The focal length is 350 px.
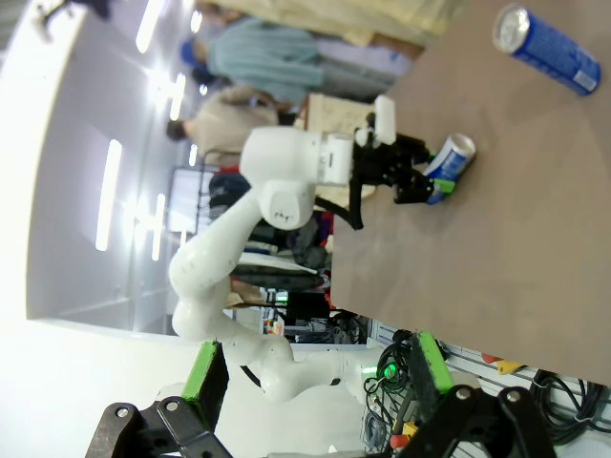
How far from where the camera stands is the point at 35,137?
157.4 centimetres

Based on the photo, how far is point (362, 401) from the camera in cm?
91.6

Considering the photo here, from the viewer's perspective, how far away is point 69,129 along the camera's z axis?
2.207 m

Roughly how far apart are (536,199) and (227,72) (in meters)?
2.051

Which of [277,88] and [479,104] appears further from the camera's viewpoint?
[277,88]

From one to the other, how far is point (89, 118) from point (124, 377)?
7.172ft

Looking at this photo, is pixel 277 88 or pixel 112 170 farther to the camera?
pixel 112 170

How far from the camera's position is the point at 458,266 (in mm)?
518

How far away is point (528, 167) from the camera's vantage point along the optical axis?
0.377 m

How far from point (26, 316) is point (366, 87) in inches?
101.85

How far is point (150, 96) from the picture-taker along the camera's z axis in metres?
3.459

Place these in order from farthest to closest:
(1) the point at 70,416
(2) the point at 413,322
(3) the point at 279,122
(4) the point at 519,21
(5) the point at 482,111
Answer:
1. (3) the point at 279,122
2. (1) the point at 70,416
3. (2) the point at 413,322
4. (5) the point at 482,111
5. (4) the point at 519,21

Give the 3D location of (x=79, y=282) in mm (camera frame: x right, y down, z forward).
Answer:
(-1960, 393, 2485)

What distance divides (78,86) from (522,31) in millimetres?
3056

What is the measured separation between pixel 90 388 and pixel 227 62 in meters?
2.079

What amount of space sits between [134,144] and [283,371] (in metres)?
3.322

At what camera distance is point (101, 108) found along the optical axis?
261.3 cm

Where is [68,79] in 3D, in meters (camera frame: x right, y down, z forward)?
(-1.893, -1.231, 2.045)

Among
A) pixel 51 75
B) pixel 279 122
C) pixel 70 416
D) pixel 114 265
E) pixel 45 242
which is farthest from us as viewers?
pixel 114 265

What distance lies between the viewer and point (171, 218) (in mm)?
4145

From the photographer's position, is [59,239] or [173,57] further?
[173,57]

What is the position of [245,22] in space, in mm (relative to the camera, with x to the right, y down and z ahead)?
(-388, -1296, 1796)

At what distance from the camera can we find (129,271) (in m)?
3.432
